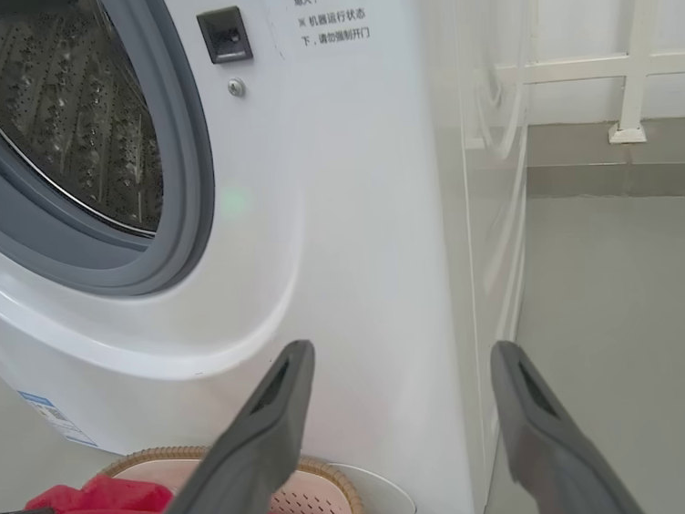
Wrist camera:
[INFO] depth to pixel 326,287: 9.8 inches.
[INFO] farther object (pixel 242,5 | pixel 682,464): Pixel 682,464.
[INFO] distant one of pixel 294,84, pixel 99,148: Pixel 99,148.
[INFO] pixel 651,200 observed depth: 32.8 inches.
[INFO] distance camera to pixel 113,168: 21.1 inches.
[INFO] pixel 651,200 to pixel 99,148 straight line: 36.7 inches.
